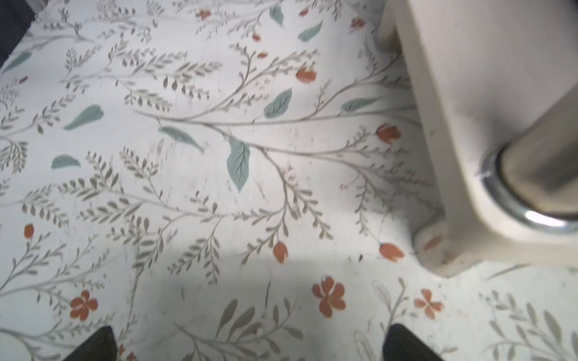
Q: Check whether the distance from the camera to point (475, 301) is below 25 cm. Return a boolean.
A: true
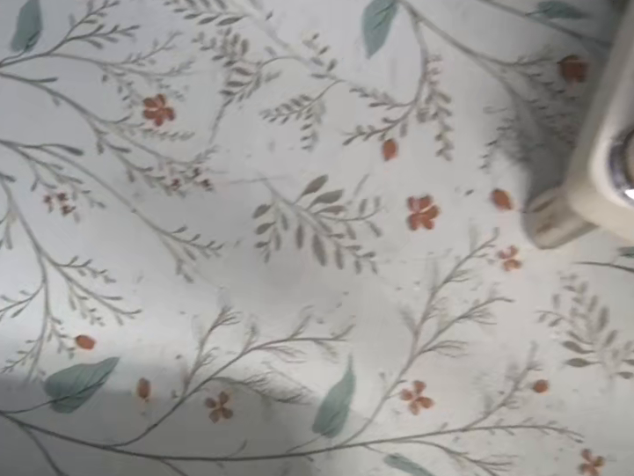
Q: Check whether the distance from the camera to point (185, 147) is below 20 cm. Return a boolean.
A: false
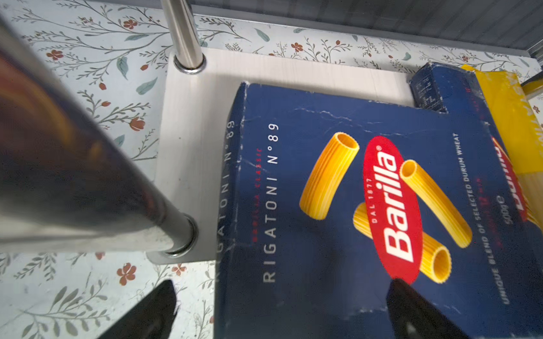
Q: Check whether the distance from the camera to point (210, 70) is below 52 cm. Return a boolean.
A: true
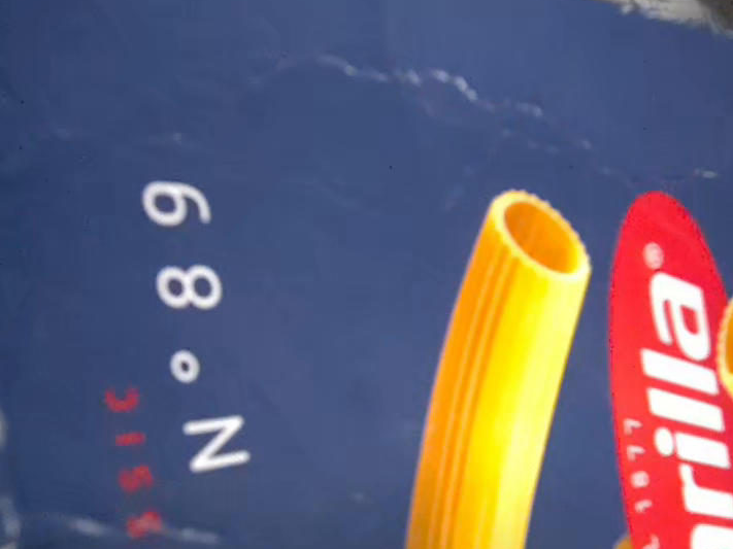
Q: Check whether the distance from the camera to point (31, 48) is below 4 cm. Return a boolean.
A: false
